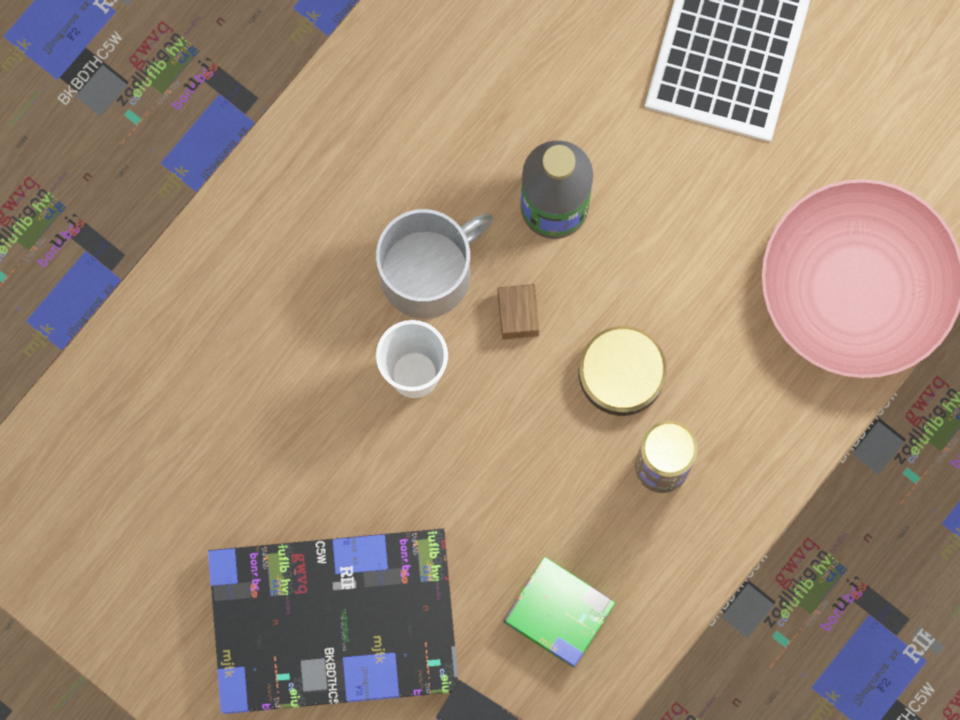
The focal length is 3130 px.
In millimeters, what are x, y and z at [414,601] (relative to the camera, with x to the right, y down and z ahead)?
(-63, 233, 3017)

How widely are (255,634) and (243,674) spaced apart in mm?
40

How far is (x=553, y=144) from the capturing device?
2967mm

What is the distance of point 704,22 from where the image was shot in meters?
3.123

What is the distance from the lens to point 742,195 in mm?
3112

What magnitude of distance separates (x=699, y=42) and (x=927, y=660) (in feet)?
3.338

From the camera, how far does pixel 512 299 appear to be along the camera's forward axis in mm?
3060

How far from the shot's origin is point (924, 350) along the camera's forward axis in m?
3.038

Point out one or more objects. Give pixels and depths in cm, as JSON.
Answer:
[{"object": "book", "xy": [333, 621], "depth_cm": 301.4}, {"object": "bowl", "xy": [862, 278], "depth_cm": 309.4}]

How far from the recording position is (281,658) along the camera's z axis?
3.008 meters

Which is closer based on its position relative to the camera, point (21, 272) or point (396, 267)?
point (396, 267)

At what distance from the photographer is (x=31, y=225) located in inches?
153.29

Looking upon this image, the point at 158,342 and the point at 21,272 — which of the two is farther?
the point at 21,272

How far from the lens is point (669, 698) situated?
379.6 cm

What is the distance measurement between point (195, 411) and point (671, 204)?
1.685 feet

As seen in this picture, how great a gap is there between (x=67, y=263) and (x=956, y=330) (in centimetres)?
110.4

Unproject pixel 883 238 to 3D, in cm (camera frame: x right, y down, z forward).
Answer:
(39.9, -12.0, 309.6)
